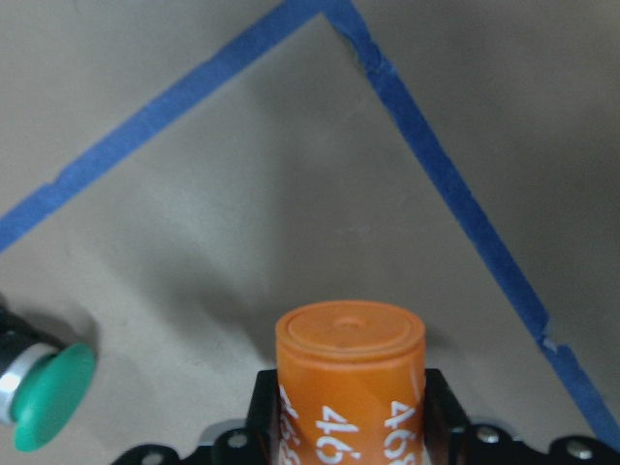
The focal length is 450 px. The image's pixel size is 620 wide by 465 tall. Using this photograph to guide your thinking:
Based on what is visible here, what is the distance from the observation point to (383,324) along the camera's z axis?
14.4 cm

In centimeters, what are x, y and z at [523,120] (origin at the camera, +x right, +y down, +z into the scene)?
(7.7, -4.2, 16.4)

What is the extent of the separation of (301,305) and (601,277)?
117mm

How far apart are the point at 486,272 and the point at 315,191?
0.074 meters

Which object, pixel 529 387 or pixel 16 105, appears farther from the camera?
pixel 529 387

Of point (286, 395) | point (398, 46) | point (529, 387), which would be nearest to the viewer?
point (286, 395)

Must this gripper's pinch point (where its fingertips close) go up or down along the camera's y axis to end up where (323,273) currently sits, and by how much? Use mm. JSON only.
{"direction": "up", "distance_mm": 42}

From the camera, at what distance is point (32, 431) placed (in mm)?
150

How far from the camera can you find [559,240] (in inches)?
6.77

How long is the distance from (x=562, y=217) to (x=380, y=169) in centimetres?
7.2

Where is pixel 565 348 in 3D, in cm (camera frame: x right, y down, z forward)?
(10.1, 4.6, 17.9)

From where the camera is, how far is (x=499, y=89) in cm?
16.2

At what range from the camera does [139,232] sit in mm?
170

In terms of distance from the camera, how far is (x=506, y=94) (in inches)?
6.40

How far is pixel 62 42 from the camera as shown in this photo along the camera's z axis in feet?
0.519

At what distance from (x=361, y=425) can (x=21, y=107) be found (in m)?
0.159

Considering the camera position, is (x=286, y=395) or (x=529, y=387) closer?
(x=286, y=395)

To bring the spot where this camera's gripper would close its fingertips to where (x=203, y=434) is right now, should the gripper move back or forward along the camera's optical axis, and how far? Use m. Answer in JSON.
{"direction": "forward", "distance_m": 0.021}

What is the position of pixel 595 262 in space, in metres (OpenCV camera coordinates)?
(0.109, 0.011, 0.174)

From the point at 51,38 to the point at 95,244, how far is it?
0.246ft

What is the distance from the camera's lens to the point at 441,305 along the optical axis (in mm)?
176

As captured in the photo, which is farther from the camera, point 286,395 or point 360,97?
point 360,97

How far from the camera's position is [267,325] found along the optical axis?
0.177 meters

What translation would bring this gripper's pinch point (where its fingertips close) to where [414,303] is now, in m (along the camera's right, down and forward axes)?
(0.027, -0.030, 0.016)

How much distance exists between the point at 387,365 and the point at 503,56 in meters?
0.116

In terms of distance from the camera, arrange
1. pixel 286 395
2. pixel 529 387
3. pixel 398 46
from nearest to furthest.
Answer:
pixel 286 395 < pixel 398 46 < pixel 529 387

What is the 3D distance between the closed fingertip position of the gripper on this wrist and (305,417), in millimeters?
33
